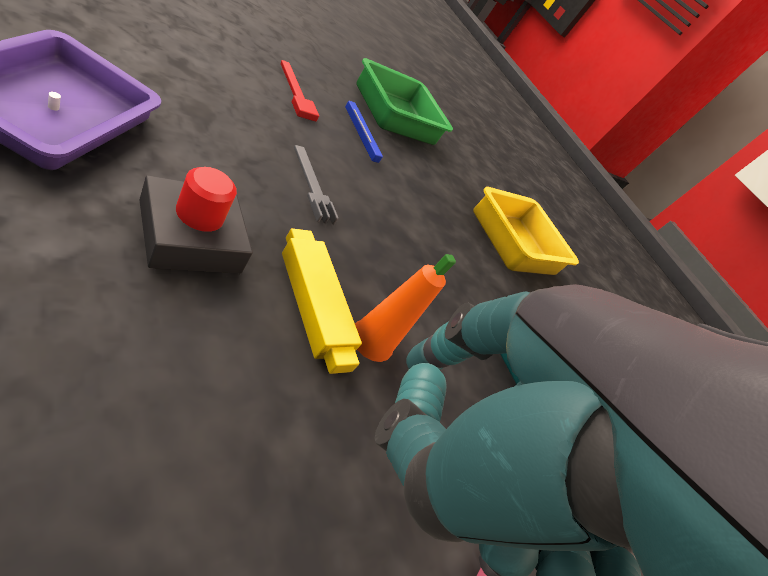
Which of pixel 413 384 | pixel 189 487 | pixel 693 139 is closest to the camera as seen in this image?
pixel 413 384

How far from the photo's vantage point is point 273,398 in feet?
1.375

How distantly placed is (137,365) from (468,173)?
0.773 meters

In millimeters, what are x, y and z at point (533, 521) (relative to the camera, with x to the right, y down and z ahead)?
(25, 40, 79)

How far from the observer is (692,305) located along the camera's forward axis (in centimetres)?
122.9

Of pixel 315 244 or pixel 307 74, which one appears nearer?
pixel 315 244

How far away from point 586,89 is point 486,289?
356.9 centimetres

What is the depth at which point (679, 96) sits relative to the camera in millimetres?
3428

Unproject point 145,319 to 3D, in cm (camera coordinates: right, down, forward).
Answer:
(-20.5, 2.7, 40.0)

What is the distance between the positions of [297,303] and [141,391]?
0.590 ft

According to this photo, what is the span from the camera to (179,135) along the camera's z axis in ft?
1.863

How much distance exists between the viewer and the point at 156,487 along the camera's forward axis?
32.8cm

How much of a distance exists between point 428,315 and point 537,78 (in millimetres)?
4020

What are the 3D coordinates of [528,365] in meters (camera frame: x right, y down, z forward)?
(0.033, 0.018, 0.106)

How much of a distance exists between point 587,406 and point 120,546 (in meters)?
0.332

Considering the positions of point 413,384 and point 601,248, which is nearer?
point 413,384

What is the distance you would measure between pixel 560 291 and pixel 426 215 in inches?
26.30

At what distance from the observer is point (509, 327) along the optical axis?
12.5 cm

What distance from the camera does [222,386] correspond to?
40.0 centimetres

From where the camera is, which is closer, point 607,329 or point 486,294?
point 607,329

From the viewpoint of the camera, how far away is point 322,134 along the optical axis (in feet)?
2.472

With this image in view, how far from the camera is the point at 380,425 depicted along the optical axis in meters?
0.150

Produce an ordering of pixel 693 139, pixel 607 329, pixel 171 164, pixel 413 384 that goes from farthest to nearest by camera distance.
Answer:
1. pixel 693 139
2. pixel 171 164
3. pixel 413 384
4. pixel 607 329
